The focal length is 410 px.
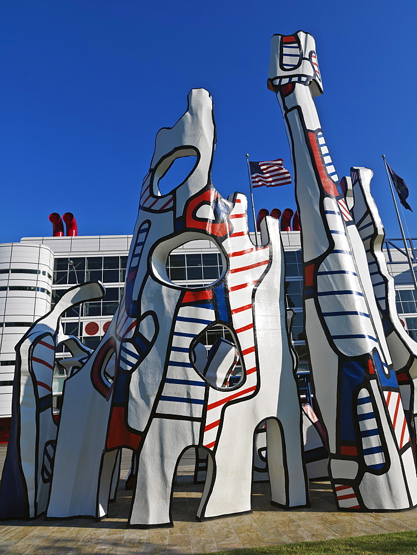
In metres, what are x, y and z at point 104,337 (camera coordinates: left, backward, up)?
(3.16, -12.38, -1.82)

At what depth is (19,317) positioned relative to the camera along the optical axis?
35688mm

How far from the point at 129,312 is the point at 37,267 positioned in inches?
1156

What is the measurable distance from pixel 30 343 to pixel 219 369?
21.2 ft

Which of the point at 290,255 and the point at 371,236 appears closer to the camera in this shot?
the point at 371,236

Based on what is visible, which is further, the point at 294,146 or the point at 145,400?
the point at 294,146

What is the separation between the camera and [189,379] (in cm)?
990

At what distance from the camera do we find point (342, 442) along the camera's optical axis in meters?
9.95

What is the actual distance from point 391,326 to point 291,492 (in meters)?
6.39

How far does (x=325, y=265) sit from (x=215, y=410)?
5.04 metres

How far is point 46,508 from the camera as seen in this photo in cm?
1105

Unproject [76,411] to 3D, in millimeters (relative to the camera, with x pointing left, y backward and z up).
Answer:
(3672, -11383, -3726)

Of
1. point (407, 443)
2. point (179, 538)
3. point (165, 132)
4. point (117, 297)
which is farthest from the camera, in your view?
point (117, 297)

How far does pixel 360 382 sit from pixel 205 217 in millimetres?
5915

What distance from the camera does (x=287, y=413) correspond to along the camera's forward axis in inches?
416

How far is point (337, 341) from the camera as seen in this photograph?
10.7m

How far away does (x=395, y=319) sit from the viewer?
45.0ft

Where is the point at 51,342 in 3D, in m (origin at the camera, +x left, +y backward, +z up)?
(4.69, -12.27, -1.94)

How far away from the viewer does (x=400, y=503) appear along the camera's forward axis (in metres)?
9.45

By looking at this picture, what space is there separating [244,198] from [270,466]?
299 inches

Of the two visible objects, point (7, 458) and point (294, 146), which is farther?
point (294, 146)

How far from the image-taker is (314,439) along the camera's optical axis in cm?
1363

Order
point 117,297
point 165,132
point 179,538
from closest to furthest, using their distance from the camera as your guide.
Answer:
point 179,538
point 165,132
point 117,297
